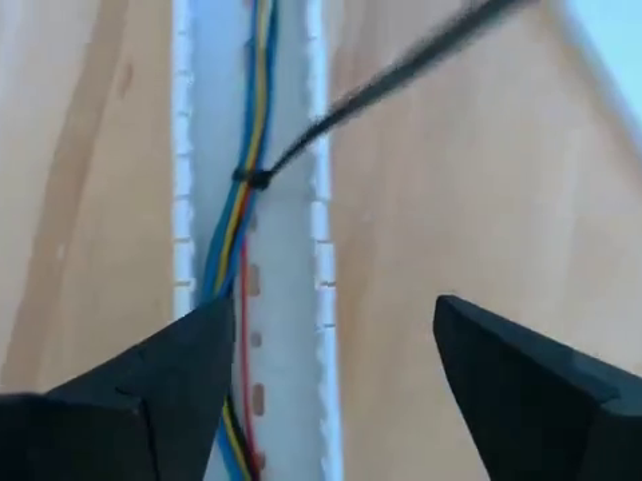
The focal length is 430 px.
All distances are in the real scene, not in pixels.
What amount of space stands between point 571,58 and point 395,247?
0.447ft

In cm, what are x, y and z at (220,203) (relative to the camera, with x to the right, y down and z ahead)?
(-4.5, -1.6, 19.0)

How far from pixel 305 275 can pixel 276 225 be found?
0.086 ft

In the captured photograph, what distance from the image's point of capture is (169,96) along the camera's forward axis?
7.54 inches

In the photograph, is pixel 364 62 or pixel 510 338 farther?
pixel 364 62

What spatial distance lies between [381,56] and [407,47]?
0.014 meters

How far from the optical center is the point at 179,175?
0.188m

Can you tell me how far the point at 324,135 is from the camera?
201mm

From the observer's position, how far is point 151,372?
6.4cm

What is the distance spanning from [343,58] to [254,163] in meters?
0.067

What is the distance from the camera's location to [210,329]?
0.271 ft

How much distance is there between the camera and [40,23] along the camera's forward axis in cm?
18.5

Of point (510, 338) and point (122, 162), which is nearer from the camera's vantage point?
point (510, 338)

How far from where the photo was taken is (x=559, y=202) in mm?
219

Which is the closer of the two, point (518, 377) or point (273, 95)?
point (518, 377)

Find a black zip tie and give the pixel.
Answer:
[253,177]

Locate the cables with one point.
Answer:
(236, 234)

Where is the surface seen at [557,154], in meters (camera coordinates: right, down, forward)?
(0.116, -0.042, 0.222)

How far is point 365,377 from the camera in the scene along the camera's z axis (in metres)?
0.193
